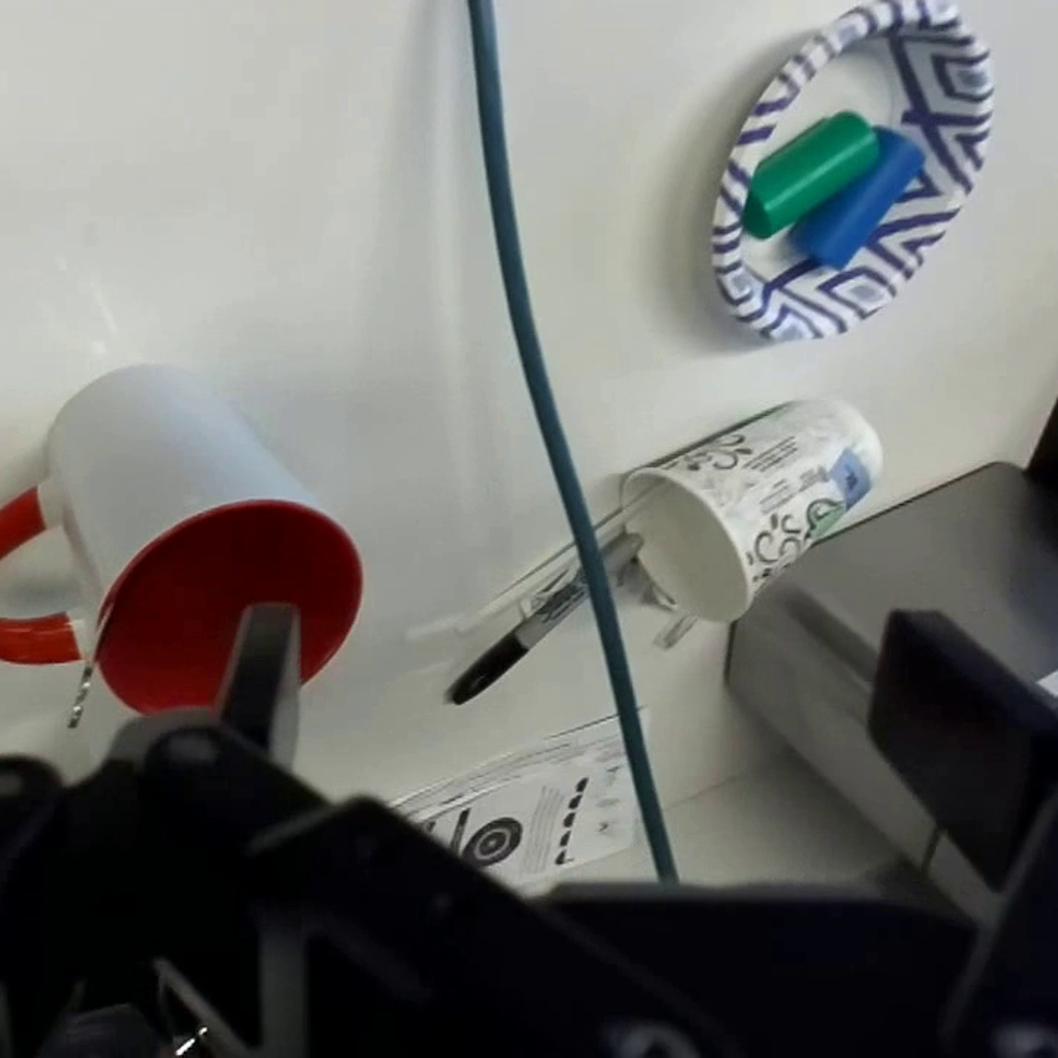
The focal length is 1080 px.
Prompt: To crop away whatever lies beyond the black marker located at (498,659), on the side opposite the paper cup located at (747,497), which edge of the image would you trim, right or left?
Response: left

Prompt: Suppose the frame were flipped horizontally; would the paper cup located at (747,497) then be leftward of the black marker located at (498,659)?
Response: yes

